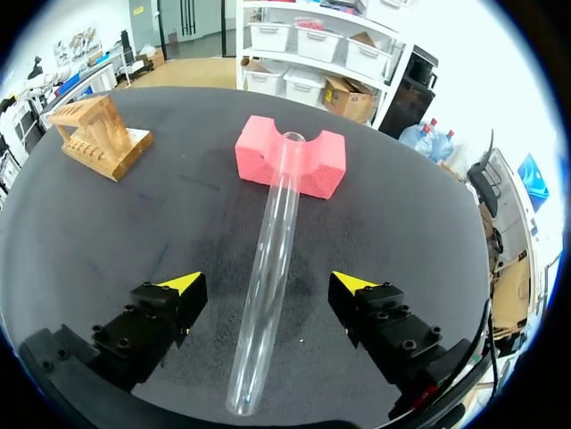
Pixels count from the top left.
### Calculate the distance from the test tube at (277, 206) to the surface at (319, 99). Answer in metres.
1.533

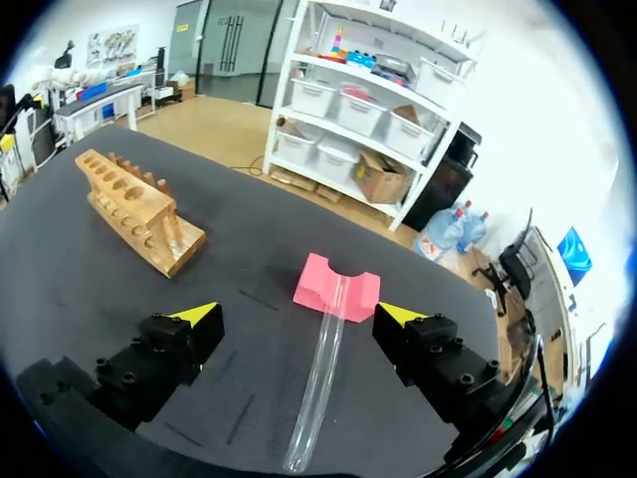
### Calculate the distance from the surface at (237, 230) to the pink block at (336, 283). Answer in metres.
0.140

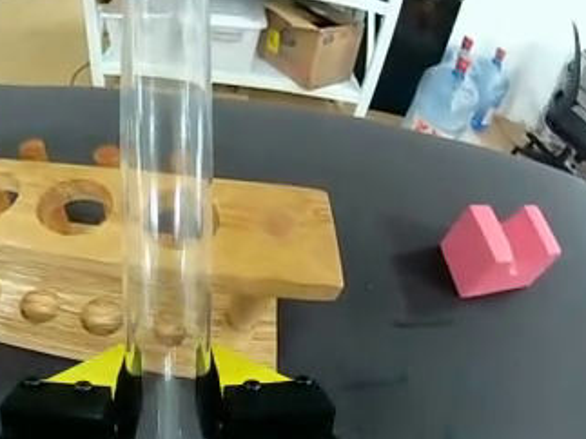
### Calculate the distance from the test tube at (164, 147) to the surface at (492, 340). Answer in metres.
0.222

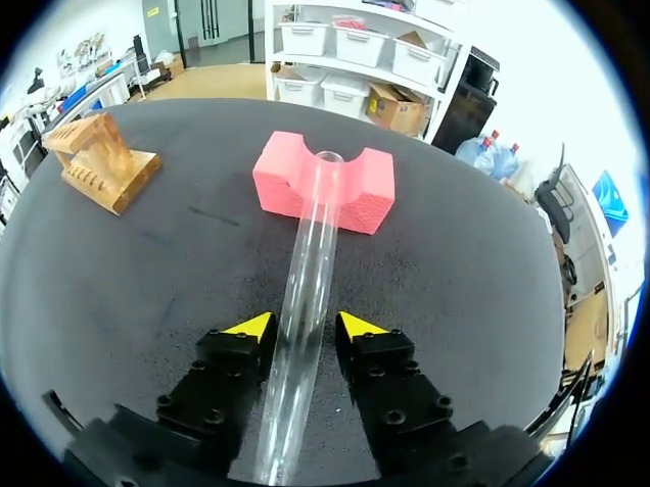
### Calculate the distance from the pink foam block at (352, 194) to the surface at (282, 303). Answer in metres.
0.075

